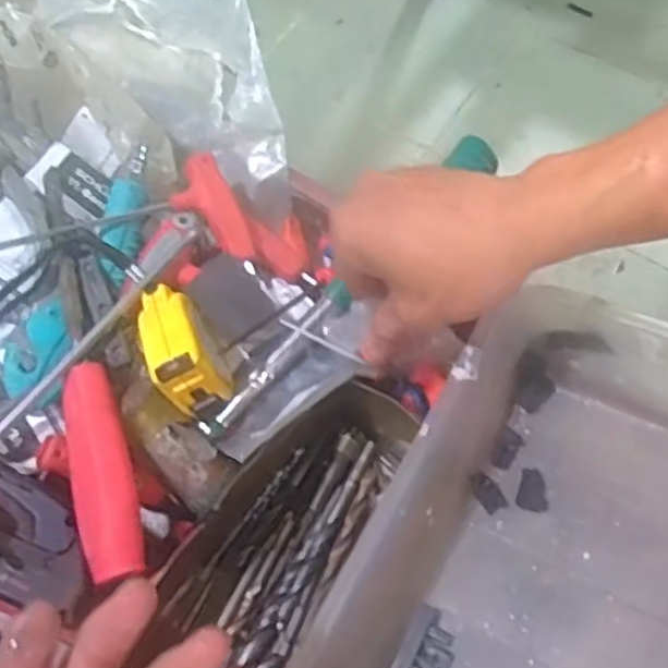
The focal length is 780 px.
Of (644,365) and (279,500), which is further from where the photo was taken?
(279,500)

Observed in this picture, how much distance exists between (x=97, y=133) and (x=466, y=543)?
34.5 centimetres

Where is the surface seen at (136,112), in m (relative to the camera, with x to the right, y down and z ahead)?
(-0.126, -0.142, 0.491)

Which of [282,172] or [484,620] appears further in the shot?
[282,172]

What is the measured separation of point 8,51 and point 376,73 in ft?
3.788

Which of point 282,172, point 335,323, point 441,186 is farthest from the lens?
point 282,172

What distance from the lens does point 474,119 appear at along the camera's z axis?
1.473 meters

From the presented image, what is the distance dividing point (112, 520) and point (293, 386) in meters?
0.128

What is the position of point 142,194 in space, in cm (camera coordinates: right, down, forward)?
(-11.9, -8.7, 47.9)

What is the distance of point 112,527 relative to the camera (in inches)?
15.45

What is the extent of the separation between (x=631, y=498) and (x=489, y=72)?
1247 millimetres

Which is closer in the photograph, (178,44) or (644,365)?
(644,365)

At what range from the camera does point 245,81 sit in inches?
20.40

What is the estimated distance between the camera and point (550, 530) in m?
0.438

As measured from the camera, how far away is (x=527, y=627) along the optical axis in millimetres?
419

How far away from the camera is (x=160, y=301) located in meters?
0.432

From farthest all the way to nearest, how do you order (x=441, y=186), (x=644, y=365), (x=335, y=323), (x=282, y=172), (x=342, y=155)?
(x=342, y=155) > (x=282, y=172) > (x=335, y=323) > (x=644, y=365) > (x=441, y=186)

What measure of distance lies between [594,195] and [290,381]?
21.1 centimetres

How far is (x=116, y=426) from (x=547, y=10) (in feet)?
4.928

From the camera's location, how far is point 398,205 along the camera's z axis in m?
0.380

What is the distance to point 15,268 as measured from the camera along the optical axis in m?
0.449

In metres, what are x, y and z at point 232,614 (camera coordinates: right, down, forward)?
(-0.055, 0.152, 0.436)

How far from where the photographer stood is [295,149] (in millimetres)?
1489
